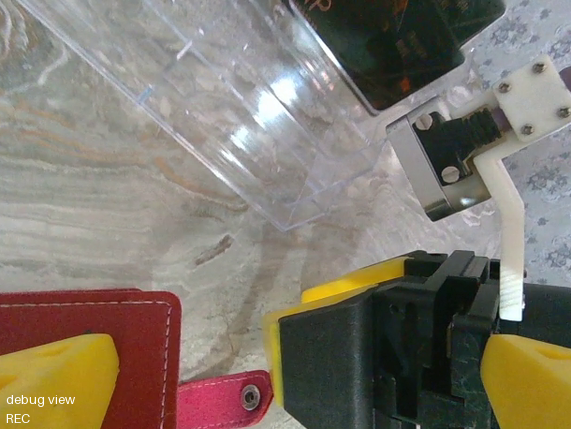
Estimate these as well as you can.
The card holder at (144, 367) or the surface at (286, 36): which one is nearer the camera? The card holder at (144, 367)
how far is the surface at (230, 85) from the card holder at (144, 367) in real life 6.0 inches
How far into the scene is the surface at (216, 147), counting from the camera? 7.4 inches
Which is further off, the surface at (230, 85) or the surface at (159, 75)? The surface at (230, 85)
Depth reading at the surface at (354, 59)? 7.2 inches
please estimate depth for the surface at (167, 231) 6.4 inches
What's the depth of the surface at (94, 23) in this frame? 6.3 inches
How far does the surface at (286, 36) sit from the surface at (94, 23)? 4.8 inches
